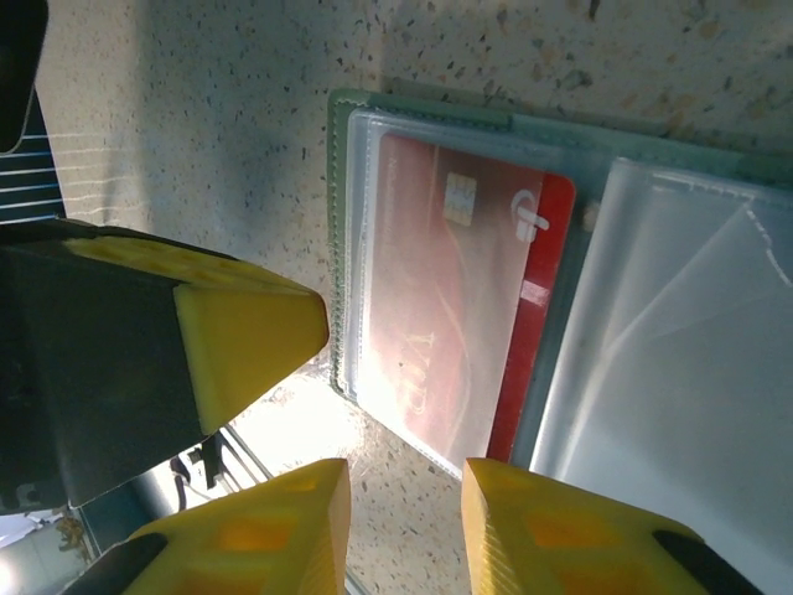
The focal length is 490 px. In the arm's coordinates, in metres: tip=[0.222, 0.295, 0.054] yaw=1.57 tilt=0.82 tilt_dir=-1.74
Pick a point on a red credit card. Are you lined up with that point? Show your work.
Red credit card: pixel (459, 296)
Going straight down, the gripper lands at: (515, 410)
Gap right in the picture ≈ -0.017 m
Gap up in the picture ≈ 0.025 m
Picture right, in the arm's axes = (cos(yaw), sin(yaw)) = (cos(1.57), sin(1.57)) = (0.001, 1.000)
Picture up, in the arm's axes = (-sin(yaw), cos(yaw)) = (-1.000, 0.001)
Move = gap right * picture right + gap up * picture up = -0.017 * (0.001, 1.000) + 0.025 * (-1.000, 0.001) = (-0.025, -0.017) m
Goal = tip + move = (0.222, 0.295) + (-0.025, -0.017) = (0.197, 0.278) m
Distance to move = sqrt((-0.025)^2 + (-0.017)^2) = 0.030 m
Lined up (within 0.02 m)? 0.030 >= 0.02, so no
